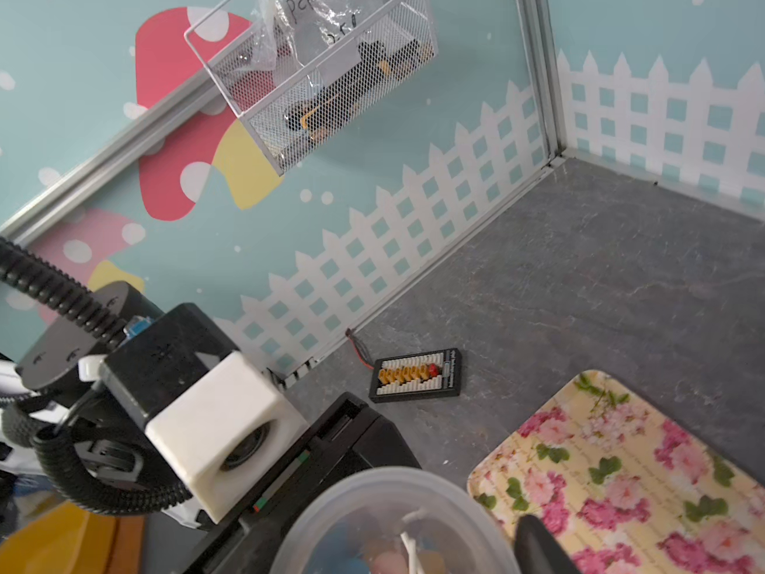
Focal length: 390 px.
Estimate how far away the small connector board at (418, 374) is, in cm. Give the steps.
Actual span ≈ 14.3 cm
Edges: (372, 379), (461, 371)
Span in the image = √((461 - 372)² + (379 - 371)²) = 89 px
Depth = focal length × actual span / span in the image = 390 × 14.3 / 89 = 62.7 cm
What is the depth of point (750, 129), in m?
0.499
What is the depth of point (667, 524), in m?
0.373
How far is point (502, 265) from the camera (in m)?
0.668
